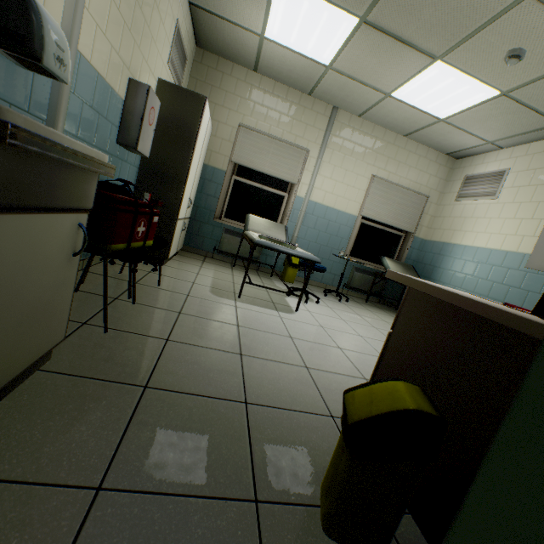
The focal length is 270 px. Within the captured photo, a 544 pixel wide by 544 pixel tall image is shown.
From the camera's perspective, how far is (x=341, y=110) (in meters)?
5.00

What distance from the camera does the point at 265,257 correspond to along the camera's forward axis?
5.36 m

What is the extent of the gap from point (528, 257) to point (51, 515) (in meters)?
5.28

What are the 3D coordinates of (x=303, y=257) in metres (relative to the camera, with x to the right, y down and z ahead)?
(0.35, -0.16, 3.06)

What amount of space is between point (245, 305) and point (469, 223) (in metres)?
4.44

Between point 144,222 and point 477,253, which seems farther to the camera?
point 477,253

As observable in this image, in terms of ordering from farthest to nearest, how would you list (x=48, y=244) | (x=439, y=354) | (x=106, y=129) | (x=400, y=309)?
1. (x=106, y=129)
2. (x=400, y=309)
3. (x=439, y=354)
4. (x=48, y=244)

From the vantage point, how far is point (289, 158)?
499 cm

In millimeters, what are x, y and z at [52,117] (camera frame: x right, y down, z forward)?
(-1309, -919, 1620)

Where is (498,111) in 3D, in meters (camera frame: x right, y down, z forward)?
(3.10, -2.19, 3.72)

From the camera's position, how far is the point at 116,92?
232cm

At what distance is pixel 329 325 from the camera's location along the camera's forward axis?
3197 millimetres

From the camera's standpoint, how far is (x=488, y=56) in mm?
2902

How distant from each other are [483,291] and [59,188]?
5323 millimetres

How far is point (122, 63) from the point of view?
2305mm

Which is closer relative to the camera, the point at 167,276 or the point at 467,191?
the point at 167,276

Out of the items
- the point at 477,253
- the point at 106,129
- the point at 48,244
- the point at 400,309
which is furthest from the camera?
the point at 477,253

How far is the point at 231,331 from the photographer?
2229mm

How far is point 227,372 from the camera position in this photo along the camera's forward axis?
163 centimetres

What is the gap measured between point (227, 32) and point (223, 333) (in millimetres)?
4209

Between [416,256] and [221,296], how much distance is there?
469 centimetres

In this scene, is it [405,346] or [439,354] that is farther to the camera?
[405,346]

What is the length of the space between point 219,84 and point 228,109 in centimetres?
39
